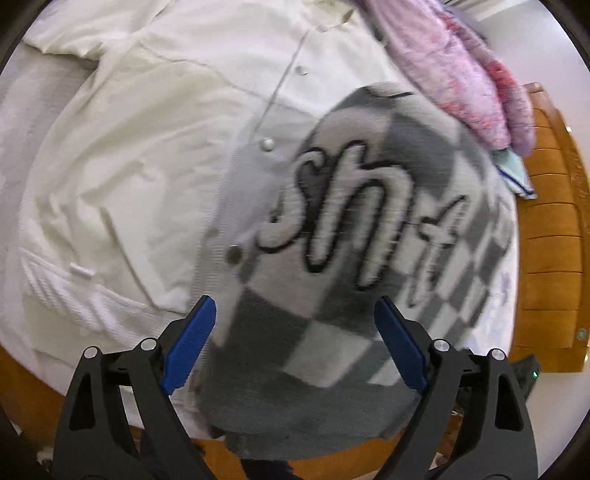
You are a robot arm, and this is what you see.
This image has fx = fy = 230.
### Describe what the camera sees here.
A cream jacket and a grey checkered garment with dark lettering lie side by side on a pale surface. Pink fabric is bunched up near the top right, beside a glossy wooden panel. Two dark gripper jaws with blue pads reach in from the bottom.

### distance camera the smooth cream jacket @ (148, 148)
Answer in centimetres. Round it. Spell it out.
fourteen centimetres

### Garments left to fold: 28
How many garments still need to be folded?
There are 28 garments left to fold.

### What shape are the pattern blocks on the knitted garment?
Squares, like a checkerboard

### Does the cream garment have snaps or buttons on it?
Yes, there are round fasteners down its front.

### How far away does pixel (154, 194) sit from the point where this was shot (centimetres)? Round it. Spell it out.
fourteen centimetres

